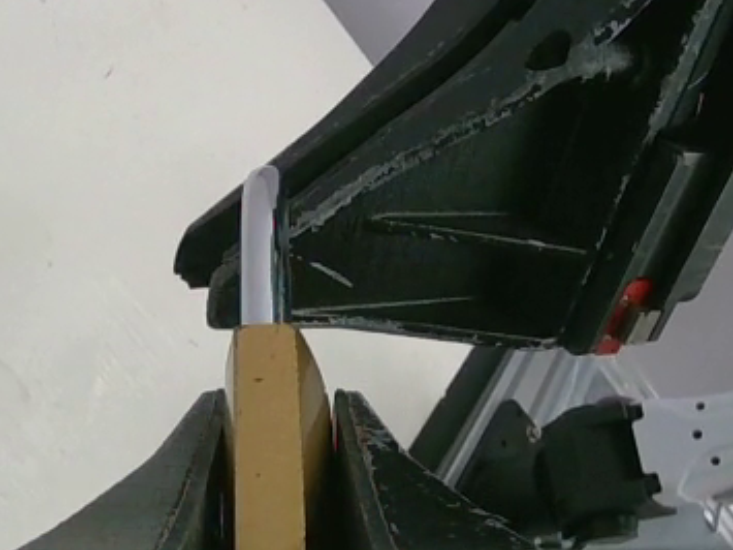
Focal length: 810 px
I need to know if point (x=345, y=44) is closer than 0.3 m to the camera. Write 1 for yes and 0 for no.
0
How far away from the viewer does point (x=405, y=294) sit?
About 0.177 m.
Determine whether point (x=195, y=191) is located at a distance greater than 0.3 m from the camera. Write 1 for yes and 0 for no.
1
